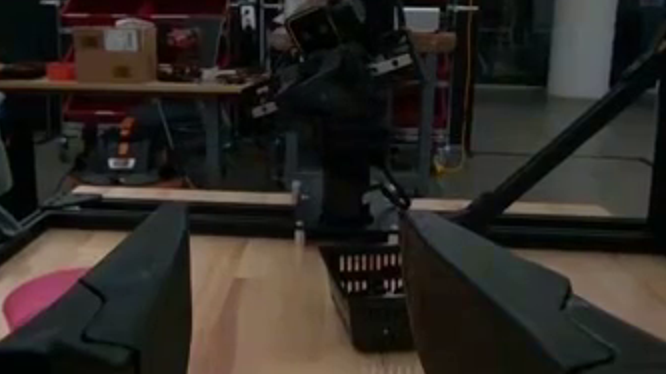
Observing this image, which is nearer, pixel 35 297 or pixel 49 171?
pixel 35 297

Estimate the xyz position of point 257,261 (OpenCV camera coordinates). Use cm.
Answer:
(-8.3, 7.8, 69.8)

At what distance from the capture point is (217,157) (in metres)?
3.318

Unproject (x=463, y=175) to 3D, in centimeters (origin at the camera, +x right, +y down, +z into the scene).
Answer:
(76.3, -7.9, 395.2)

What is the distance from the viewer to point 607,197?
11.710ft

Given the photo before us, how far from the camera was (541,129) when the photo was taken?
198.96 inches

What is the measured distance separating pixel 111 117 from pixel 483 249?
11.275 ft

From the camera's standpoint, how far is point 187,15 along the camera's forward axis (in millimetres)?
3903

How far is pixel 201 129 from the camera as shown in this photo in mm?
3554

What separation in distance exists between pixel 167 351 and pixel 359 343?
46.3 centimetres

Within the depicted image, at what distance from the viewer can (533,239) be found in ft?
2.538

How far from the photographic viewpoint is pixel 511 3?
5588mm

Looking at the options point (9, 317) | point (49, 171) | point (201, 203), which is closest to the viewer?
point (9, 317)

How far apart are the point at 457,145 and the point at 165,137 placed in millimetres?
2022

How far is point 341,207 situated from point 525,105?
5.214 metres

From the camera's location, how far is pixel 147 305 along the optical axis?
68 millimetres

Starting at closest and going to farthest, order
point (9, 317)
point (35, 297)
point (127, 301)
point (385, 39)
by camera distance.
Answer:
point (127, 301)
point (9, 317)
point (35, 297)
point (385, 39)

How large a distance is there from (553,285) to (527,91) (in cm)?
619.0

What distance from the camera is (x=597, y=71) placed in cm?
563.1

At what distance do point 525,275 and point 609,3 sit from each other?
604.5 cm

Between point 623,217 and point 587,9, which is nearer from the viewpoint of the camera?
point 623,217

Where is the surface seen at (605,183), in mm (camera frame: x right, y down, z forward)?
(1536, -31, 3838)
